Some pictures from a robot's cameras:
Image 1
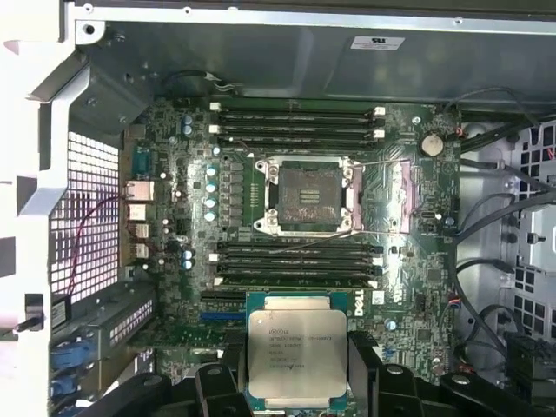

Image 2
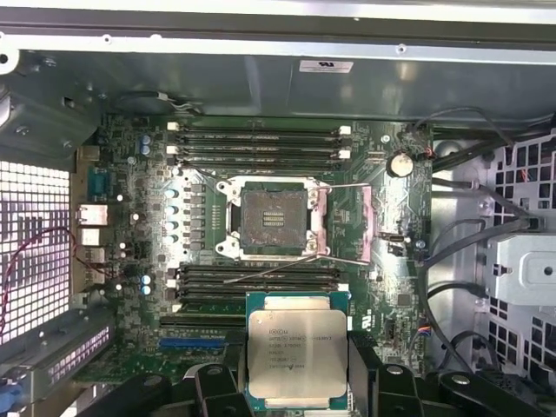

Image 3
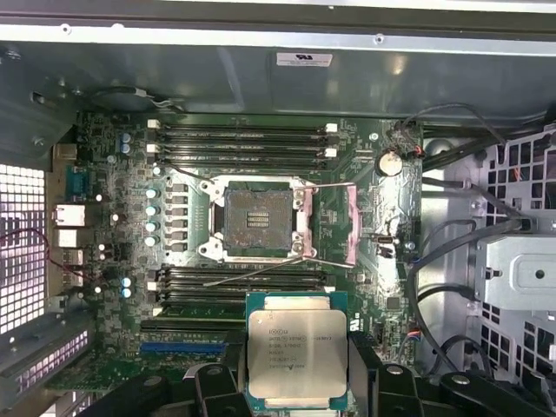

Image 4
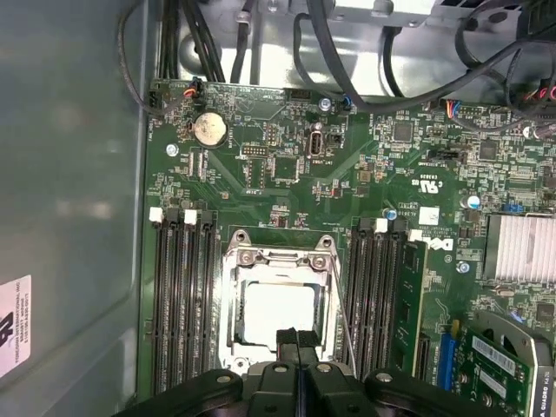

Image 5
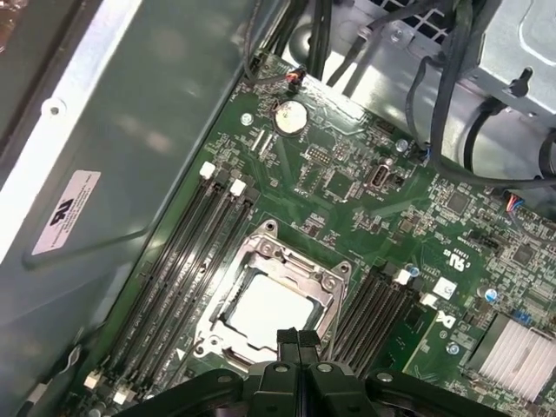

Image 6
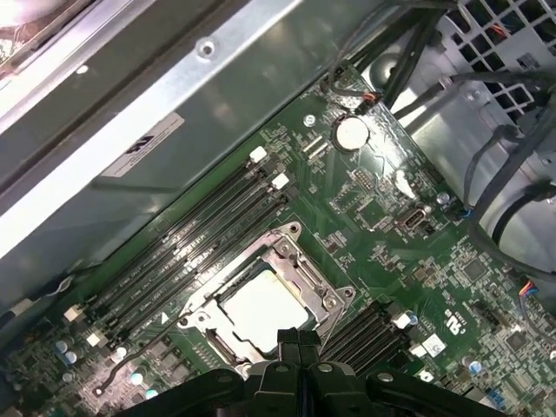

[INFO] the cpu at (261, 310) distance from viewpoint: 22.0 centimeters
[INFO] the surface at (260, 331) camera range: 22.1 centimeters
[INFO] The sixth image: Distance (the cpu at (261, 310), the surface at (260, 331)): 1.4 centimeters
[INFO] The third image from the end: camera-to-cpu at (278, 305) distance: 22.0 centimeters
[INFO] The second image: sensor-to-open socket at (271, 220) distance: 31.1 centimeters
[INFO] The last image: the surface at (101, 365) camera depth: 22.7 centimeters
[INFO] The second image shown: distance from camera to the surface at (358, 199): 31.4 centimeters
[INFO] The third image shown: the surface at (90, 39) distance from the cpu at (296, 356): 16.5 centimeters
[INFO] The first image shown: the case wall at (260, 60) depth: 24.7 centimeters
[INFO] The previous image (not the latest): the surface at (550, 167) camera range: 21.6 centimeters
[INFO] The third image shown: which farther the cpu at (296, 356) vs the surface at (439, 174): the surface at (439, 174)
